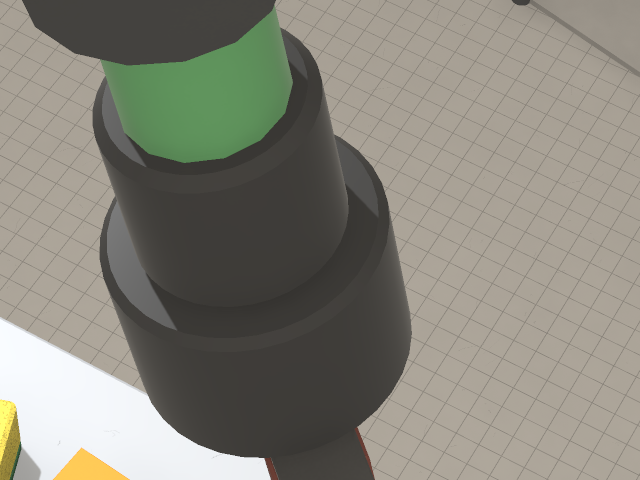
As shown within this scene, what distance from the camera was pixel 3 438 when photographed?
3.205 feet

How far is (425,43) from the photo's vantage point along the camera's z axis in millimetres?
2276

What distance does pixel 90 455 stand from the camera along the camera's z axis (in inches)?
38.27

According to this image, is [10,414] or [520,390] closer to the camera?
[10,414]

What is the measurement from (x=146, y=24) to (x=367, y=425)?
1566mm

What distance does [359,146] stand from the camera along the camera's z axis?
2201mm

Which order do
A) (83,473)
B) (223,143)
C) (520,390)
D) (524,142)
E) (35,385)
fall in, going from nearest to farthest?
(223,143) < (83,473) < (35,385) < (520,390) < (524,142)

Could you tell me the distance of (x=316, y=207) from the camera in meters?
0.547

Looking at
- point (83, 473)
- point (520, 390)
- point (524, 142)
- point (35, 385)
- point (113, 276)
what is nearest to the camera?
point (113, 276)

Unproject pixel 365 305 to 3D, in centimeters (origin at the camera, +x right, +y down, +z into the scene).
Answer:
(1.1, 1.6, 56.8)

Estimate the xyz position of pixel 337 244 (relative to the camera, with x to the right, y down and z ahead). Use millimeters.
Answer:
(4, 1, 564)

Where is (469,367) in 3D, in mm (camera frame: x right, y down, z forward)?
(134, 114, 2065)

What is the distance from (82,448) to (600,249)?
48.29 inches

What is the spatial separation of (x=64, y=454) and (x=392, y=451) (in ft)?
3.339

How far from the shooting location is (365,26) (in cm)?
228.5

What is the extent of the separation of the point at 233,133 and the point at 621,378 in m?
1.578

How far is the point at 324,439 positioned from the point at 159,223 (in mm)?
87

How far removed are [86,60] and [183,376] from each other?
169.9cm

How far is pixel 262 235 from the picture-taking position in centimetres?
53.9

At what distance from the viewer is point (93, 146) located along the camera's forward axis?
7.181ft

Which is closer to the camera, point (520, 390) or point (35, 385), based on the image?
point (35, 385)

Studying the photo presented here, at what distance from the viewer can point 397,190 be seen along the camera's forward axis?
2173mm

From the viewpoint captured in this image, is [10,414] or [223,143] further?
[10,414]
